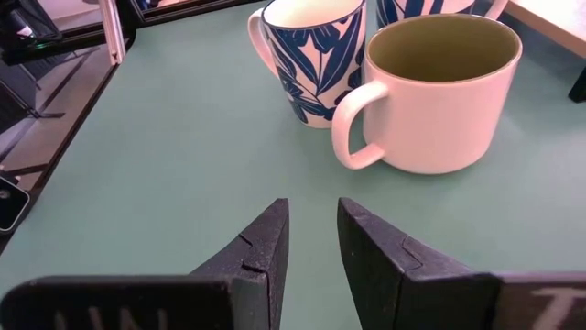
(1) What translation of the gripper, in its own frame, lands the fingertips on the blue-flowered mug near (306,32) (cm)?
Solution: left 0.1 cm / up 7.0 cm / forward 14.0 cm
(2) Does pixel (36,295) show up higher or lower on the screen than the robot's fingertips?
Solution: lower
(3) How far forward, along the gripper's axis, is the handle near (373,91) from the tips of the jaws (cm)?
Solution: 9.9 cm
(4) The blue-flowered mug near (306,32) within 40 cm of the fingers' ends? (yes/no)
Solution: yes
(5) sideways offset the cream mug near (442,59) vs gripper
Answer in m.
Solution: right 0.111 m
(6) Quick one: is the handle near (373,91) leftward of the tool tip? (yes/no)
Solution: no
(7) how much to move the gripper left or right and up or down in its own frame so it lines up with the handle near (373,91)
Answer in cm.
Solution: right 4.1 cm / up 3.3 cm
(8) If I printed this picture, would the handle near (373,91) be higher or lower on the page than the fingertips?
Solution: higher
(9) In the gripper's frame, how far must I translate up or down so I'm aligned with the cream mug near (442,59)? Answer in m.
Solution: up 0.052 m
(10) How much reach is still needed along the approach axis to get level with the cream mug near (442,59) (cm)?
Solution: 16.1 cm
